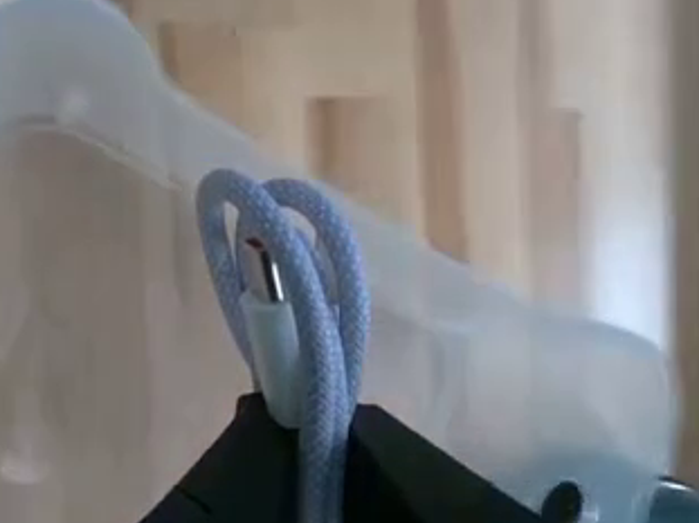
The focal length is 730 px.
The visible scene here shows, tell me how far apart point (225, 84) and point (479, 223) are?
0.341ft

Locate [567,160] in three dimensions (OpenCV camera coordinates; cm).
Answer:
(8.0, -3.7, 28.9)

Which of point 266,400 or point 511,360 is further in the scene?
point 511,360

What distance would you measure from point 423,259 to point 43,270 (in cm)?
12.7

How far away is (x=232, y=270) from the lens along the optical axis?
0.103 m

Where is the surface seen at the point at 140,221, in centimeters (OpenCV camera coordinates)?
(-6.2, -1.2, 21.2)

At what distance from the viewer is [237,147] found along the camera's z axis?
0.741 ft

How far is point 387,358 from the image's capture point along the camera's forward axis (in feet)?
0.829

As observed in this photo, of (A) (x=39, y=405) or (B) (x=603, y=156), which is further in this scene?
(B) (x=603, y=156)

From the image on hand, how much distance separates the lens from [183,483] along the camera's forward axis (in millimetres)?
73

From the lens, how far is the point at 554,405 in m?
0.286

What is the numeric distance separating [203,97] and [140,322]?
0.071 m

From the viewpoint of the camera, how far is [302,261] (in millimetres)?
94

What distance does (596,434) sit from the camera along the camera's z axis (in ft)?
0.972

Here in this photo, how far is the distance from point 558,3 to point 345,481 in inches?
9.45

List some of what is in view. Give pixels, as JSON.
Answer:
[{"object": "coiled pale cable", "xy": [293, 331]}]

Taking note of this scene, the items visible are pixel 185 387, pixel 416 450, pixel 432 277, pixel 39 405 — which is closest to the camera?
pixel 416 450

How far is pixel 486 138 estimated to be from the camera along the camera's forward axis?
271 mm
